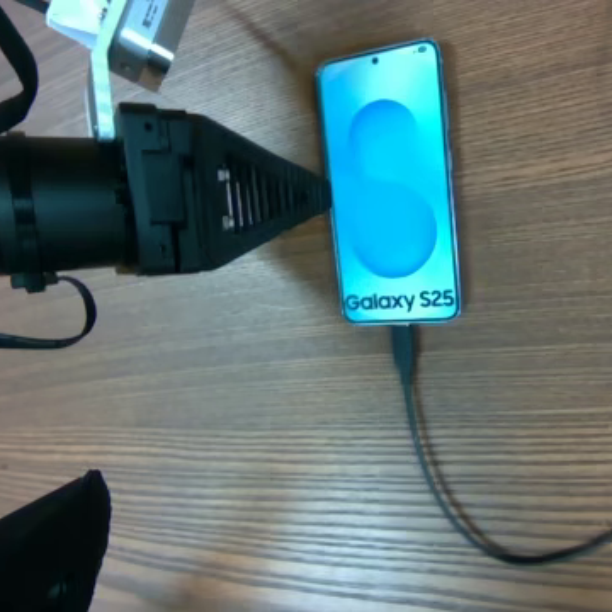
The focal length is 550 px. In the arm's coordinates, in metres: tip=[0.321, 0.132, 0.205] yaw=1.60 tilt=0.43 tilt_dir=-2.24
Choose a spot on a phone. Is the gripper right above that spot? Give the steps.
Phone: at (381, 85)
Where the gripper would land: (509, 312)
Offset right in the image ≈ -0.070 m
Offset up in the image ≈ 0.119 m
Image right, in the arm's axes = (cos(yaw), sin(yaw)) = (cos(1.60), sin(1.60)) = (-0.029, 1.000)
Image up, in the arm's axes = (-sin(yaw), cos(yaw)) = (-1.000, -0.029)
Move = offset right × image right + offset up × image up = -0.070 × (-0.029, 1.000) + 0.119 × (-1.000, -0.029) = (-0.117, -0.073) m
New position = tip + move = (0.321, 0.132) + (-0.117, -0.073) = (0.204, 0.059) m
Distance to move = √((-0.117)² + (-0.073)²) = 0.138 m
Lined up (within 0.02 m)? 0.138 ≥ 0.02, so no
